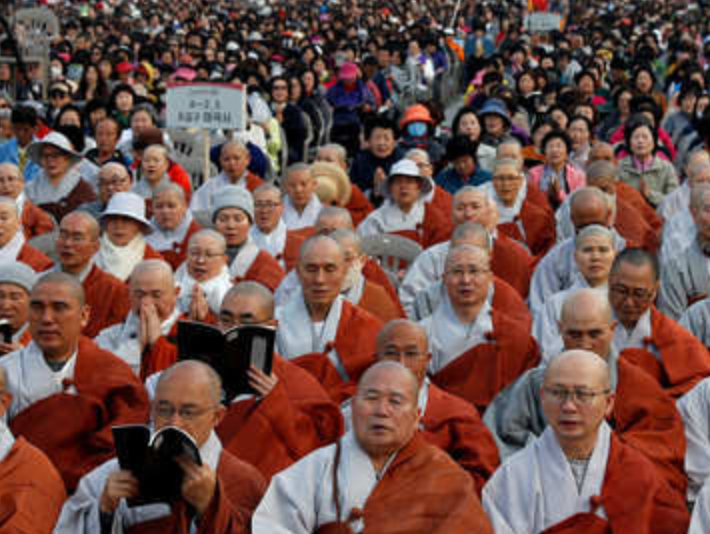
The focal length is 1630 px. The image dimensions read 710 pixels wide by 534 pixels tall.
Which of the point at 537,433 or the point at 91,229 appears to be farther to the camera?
the point at 91,229

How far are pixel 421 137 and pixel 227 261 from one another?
638 centimetres

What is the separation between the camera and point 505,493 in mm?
5492

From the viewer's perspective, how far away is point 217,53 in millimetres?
21989

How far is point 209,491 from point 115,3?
41998 mm

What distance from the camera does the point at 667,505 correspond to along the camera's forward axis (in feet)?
17.8

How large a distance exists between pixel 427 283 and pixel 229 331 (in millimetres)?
2676

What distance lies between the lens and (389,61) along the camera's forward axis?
72.8ft

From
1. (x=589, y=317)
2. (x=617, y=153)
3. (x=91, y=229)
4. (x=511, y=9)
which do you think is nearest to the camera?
(x=589, y=317)

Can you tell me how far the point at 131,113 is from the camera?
1508 cm

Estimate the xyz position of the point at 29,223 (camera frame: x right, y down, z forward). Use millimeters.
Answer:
(-2137, -289, 10754)

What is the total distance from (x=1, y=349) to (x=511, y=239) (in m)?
4.07

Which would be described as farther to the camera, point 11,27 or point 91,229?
point 11,27

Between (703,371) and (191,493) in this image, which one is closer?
(191,493)

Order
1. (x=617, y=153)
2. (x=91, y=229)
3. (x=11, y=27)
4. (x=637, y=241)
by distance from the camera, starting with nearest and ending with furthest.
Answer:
1. (x=91, y=229)
2. (x=637, y=241)
3. (x=617, y=153)
4. (x=11, y=27)

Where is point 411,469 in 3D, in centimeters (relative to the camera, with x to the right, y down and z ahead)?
(19, 67, 539)

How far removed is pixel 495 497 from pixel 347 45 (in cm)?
2100

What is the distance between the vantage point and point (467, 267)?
25.2 ft

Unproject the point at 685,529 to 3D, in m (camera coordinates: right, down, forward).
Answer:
(1.11, 0.88, 5.42)

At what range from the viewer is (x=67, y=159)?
39.2 feet

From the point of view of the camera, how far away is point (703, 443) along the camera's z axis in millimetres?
6691

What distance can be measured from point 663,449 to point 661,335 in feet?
3.12

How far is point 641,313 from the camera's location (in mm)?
7334
